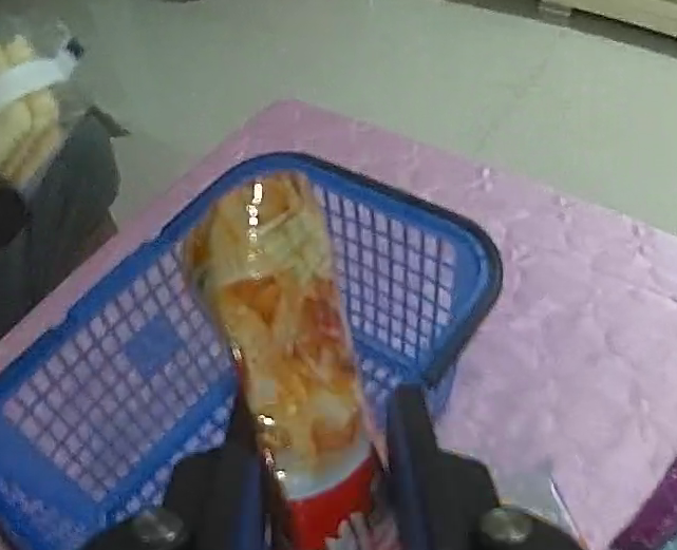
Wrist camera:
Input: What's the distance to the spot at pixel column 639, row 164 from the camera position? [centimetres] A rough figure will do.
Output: Estimated at 110 centimetres.
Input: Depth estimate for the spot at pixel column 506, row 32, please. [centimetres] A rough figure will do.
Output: About 144 centimetres from the camera.
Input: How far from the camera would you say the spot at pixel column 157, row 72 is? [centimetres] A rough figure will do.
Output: Roughly 155 centimetres.
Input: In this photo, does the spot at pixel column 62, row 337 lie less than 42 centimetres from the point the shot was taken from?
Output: Yes.
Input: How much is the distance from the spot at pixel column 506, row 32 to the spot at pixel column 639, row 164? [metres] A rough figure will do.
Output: ~0.53 metres
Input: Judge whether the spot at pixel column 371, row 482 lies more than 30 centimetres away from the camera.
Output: No.
